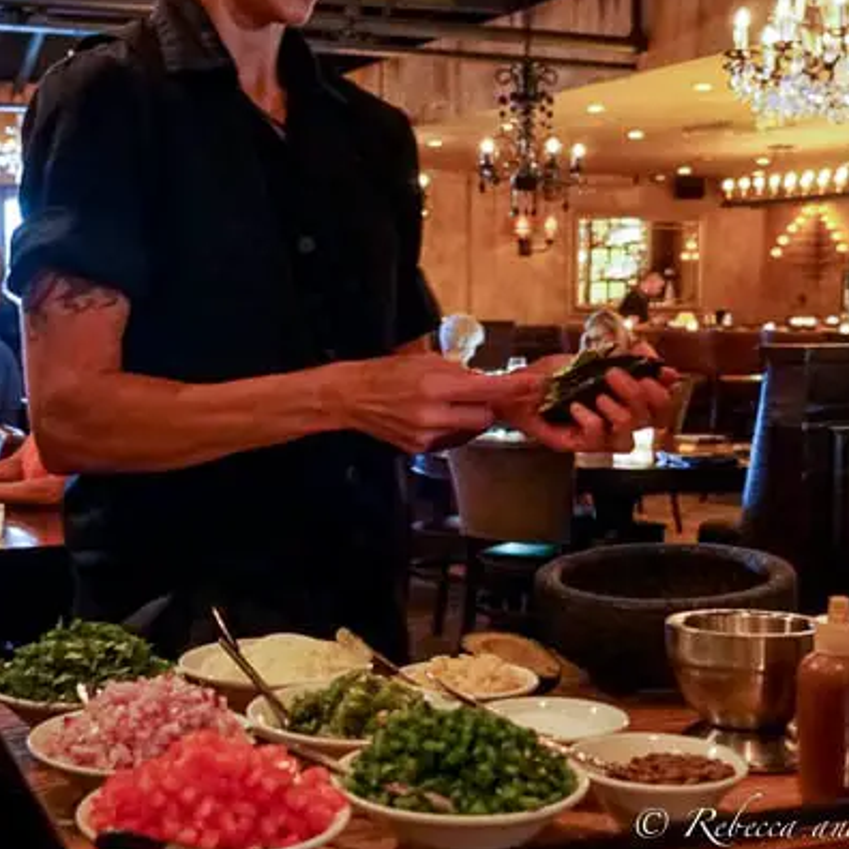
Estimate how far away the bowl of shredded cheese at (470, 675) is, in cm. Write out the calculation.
Edges: (403, 674), (538, 679)
Actual size across the line of sight ≈ 13.5 cm
Apparent size = √((538 - 403)² + (679 - 674)²) = 135 px
Focal length ≈ 1460 px
Distance = focal length × actual size / apparent size = 1460 × 13.5 / 135 = 146.0 cm
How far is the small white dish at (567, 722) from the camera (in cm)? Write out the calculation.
Edges: (490, 708), (628, 715)
Actual size across the line of sight ≈ 12.8 cm
Apparent size = √((628 - 490)² + (715 - 708)²) = 138 px
Distance = focal length × actual size / apparent size = 1460 × 12.8 / 138 = 135.4 cm
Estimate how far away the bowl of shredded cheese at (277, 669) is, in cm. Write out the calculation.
Edges: (188, 679), (361, 654)
Actual size across the line of sight ≈ 17.0 cm
Apparent size = √((361 - 188)² + (679 - 654)²) = 175 px
Distance = focal length × actual size / apparent size = 1460 × 17.0 / 175 = 141.8 cm
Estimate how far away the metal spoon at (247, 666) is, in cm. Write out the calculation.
Edges: (209, 608), (287, 725)
Actual size across the line of sight ≈ 13.4 cm
Apparent size = √((287 - 209)² + (725 - 608)²) = 141 px
Distance = focal length × actual size / apparent size = 1460 × 13.4 / 141 = 138.8 cm
